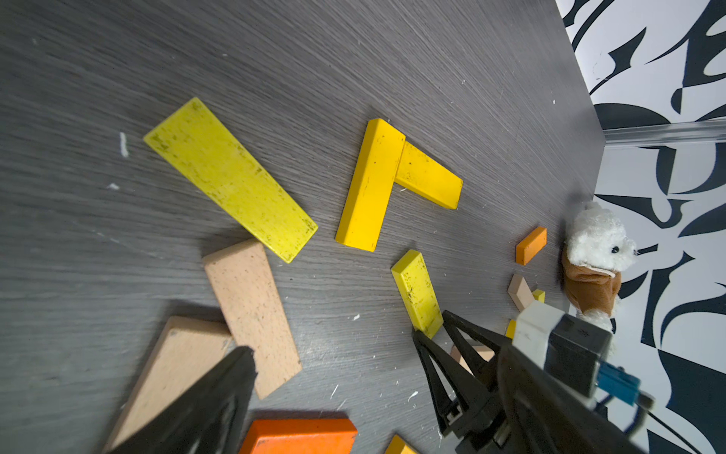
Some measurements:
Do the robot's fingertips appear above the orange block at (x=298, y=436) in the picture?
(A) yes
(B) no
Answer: A
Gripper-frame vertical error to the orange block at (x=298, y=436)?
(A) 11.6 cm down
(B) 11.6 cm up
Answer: A
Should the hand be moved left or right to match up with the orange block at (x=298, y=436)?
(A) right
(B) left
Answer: B
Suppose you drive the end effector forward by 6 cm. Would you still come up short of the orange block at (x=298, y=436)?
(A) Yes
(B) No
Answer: B
